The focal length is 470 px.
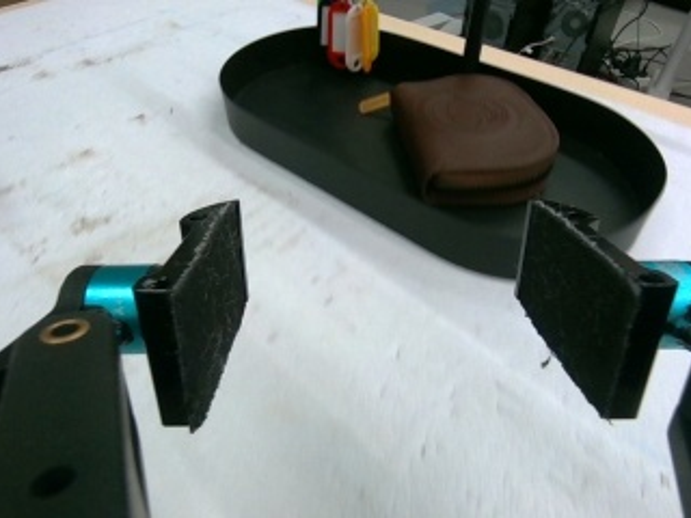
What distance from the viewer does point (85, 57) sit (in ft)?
1.367

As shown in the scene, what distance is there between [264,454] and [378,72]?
0.308m

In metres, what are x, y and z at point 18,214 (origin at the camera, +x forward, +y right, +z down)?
(0.270, -0.189, -0.026)

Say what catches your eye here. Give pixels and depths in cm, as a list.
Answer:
- pouch [476, 137]: 26.6 cm

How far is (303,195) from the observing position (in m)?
0.279

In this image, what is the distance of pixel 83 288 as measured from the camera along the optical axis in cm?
8.2

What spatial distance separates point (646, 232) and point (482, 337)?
4.87 inches

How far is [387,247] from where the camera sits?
0.248 m

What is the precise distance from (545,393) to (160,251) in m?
0.197

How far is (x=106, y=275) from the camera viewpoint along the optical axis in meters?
0.086

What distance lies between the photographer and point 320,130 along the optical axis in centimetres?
32.5

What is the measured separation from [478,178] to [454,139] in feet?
0.099

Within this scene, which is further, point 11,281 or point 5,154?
point 5,154

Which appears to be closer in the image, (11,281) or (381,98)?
(11,281)

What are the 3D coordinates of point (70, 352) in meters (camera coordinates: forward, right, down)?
(0.065, -0.038, 0.013)

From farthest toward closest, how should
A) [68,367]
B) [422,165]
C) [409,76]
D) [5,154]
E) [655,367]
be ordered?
[409,76] → [5,154] → [422,165] → [655,367] → [68,367]

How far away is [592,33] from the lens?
4.664 ft

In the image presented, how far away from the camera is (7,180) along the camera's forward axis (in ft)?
0.959
